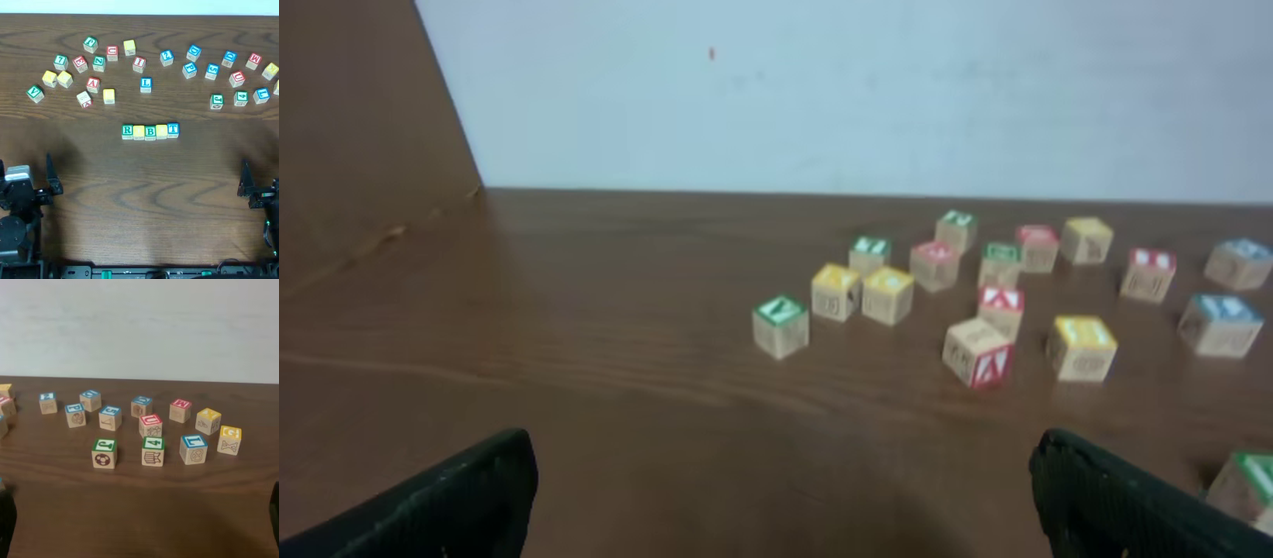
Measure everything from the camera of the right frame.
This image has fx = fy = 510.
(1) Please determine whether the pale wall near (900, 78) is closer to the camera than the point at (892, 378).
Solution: Nope
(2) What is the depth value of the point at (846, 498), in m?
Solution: Roughly 0.267 metres
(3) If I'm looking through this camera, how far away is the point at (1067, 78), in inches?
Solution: Roughly 20.2 inches
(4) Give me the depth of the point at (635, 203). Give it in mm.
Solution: Roughly 621 millimetres
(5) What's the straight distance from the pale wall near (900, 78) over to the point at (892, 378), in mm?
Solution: Roughly 348 millimetres
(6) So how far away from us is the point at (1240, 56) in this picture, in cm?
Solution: Roughly 48.0 centimetres
